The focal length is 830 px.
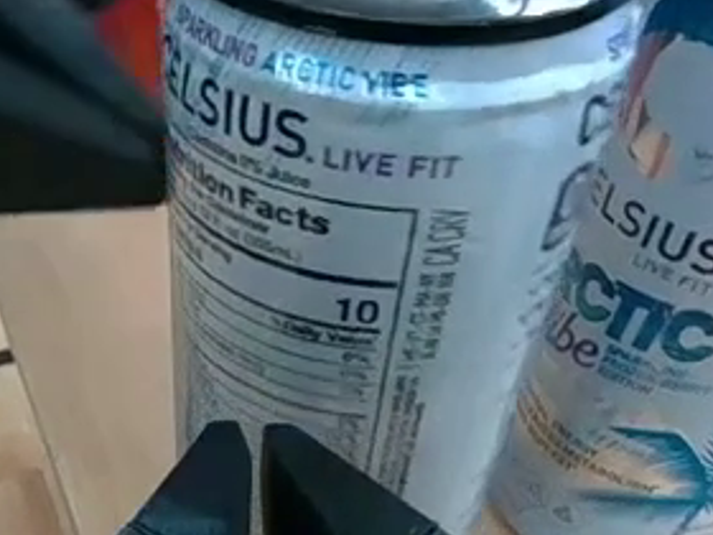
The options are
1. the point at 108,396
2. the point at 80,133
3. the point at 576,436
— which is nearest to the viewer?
the point at 80,133

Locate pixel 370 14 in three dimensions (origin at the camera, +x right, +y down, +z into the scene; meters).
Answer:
(0.001, -0.025, 0.085)

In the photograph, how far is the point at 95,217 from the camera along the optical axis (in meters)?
0.323

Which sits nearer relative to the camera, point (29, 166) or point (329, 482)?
point (329, 482)

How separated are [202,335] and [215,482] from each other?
3.3 centimetres

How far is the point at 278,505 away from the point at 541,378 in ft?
0.398

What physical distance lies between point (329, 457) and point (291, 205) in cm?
2.9

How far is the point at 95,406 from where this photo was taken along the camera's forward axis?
24.4 cm

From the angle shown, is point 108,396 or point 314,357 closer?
point 314,357

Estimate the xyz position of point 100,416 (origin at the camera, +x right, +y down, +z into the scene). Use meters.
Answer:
(-0.078, 0.045, 0.242)

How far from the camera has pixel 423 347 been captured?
10.5 centimetres

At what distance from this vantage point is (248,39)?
0.088 meters

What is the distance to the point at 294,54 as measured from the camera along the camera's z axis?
0.086 m

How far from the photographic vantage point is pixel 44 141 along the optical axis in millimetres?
134

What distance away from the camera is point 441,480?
0.404 feet

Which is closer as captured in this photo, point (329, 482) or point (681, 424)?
point (329, 482)

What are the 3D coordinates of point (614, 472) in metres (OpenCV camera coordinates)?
(0.055, 0.045, 0.193)

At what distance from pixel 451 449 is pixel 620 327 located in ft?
0.227

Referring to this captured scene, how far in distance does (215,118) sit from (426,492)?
0.064 meters

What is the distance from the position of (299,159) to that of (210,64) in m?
0.014

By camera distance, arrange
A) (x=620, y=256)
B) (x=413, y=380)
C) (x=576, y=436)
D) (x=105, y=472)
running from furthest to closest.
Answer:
(x=105, y=472) > (x=576, y=436) > (x=620, y=256) > (x=413, y=380)

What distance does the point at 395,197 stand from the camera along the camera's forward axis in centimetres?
9.1

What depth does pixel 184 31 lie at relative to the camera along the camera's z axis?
9.3 centimetres
